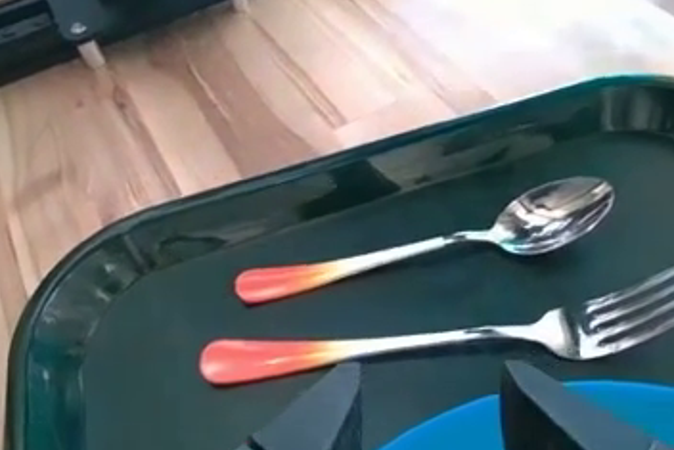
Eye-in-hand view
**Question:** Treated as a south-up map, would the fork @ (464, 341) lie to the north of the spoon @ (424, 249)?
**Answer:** Yes.

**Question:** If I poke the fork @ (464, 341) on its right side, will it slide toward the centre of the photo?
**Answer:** Yes.

